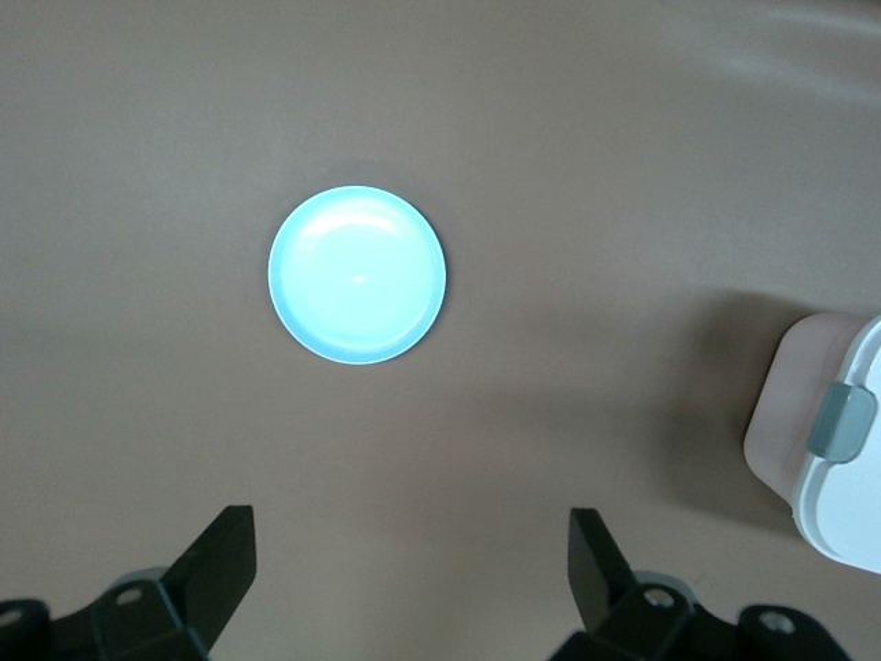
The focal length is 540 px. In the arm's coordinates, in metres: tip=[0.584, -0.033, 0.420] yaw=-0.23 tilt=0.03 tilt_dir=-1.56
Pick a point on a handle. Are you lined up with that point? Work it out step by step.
Handle: at (832, 441)
Spot straight below the gripper: (433, 349)
Offset right in the image ≈ 0.331 m
Offset up in the image ≈ -0.060 m
Image right, in the arm's axes = (cos(yaw), sin(yaw)) = (cos(-0.23), sin(-0.23)) = (0.974, -0.228)
Image up, in the arm's axes = (-sin(yaw), cos(yaw)) = (0.228, 0.974)
Move = offset right * image right + offset up * image up = 0.331 * (0.974, -0.228) + (-0.060) * (0.228, 0.974) = (0.309, -0.134) m
New position = tip + move = (0.584, -0.033) + (0.309, -0.134) = (0.893, -0.167) m
Length of the move = sqrt(0.309^2 + (-0.134)^2) = 0.337 m
Lined up (within 0.02 m)? 0.337 >= 0.02, so no
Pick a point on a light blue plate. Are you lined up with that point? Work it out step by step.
Light blue plate: at (358, 276)
Spot straight below the gripper: (433, 349)
Offset right in the image ≈ -0.079 m
Offset up in the image ≈ 0.081 m
Image right, in the arm's axes = (cos(yaw), sin(yaw)) = (cos(-0.23), sin(-0.23)) = (0.974, -0.228)
Image up, in the arm's axes = (-sin(yaw), cos(yaw)) = (0.228, 0.974)
Move = offset right * image right + offset up * image up = -0.079 * (0.974, -0.228) + 0.081 * (0.228, 0.974) = (-0.058, 0.097) m
New position = tip + move = (0.584, -0.033) + (-0.058, 0.097) = (0.526, 0.064) m
Length of the move = sqrt((-0.058)^2 + 0.097^2) = 0.113 m
Lined up (within 0.02 m)? 0.113 >= 0.02, so no
